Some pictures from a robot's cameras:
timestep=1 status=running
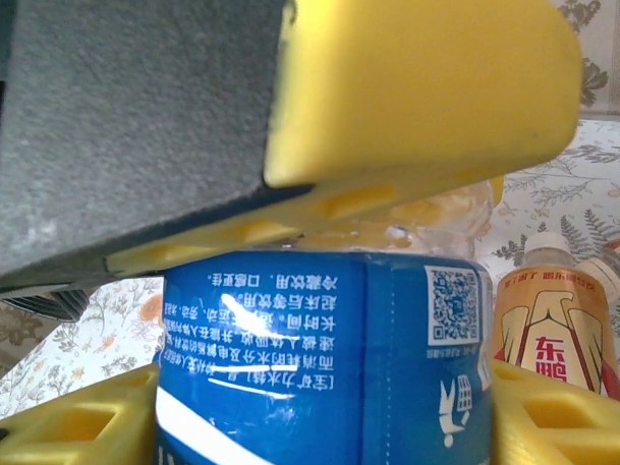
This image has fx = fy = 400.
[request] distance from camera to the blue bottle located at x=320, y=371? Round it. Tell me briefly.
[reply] Roughly 5 cm.
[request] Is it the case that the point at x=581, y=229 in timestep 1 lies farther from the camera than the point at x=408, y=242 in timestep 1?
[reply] Yes
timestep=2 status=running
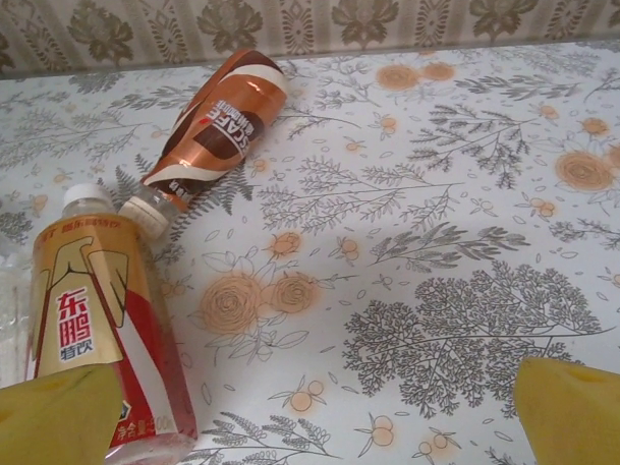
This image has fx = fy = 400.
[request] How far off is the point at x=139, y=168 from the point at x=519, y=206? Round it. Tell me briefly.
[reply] It comes to 31 cm.
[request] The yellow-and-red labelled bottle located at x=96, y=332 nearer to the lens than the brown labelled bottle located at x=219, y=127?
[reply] Yes
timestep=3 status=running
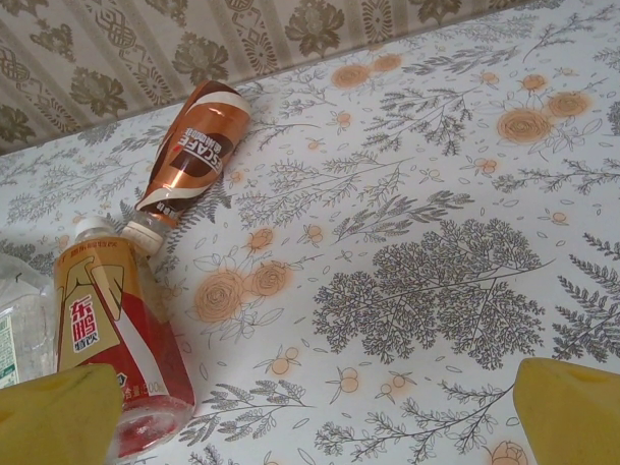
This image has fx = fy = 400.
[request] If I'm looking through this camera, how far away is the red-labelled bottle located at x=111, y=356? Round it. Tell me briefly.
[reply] Its depth is about 22 cm.
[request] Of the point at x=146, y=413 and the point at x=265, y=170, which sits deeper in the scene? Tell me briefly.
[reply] The point at x=265, y=170, I'd say.
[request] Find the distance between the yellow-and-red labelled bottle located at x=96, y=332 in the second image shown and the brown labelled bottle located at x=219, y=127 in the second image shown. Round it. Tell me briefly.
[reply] My estimate is 16 cm.
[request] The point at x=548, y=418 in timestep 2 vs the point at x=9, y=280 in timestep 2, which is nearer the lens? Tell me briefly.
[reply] Going with the point at x=548, y=418 in timestep 2.
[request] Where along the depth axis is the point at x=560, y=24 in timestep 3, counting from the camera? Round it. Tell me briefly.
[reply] 38 cm, roughly.
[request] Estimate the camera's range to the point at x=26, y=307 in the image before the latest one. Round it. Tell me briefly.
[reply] Maybe 27 cm.
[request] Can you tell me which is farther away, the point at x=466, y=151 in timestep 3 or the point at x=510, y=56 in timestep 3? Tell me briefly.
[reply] The point at x=510, y=56 in timestep 3 is the more distant one.
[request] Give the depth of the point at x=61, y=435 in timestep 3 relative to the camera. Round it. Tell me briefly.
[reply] The camera is 7 cm from the point at x=61, y=435 in timestep 3.
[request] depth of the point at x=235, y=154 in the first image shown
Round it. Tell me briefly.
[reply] Close to 4 cm.
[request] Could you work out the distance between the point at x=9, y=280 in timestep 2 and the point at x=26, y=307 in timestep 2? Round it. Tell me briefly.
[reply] Estimated: 3 cm.
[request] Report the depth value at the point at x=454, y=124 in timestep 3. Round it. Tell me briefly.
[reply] I'd estimate 34 cm.
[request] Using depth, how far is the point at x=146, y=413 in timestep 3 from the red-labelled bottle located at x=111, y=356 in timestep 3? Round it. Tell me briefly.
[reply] ~4 cm
